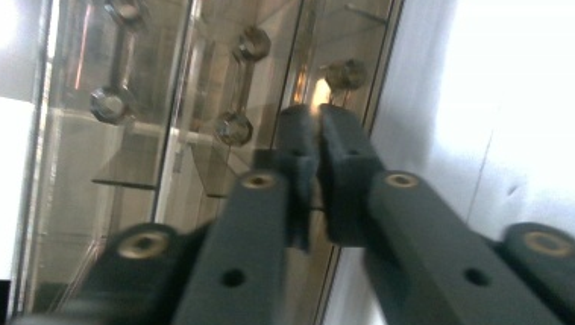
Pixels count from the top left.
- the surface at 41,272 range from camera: 95 mm.
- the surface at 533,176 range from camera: 68 mm.
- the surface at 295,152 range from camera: 80 mm.
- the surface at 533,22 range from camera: 72 mm.
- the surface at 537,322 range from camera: 41 mm.
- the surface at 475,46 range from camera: 85 mm.
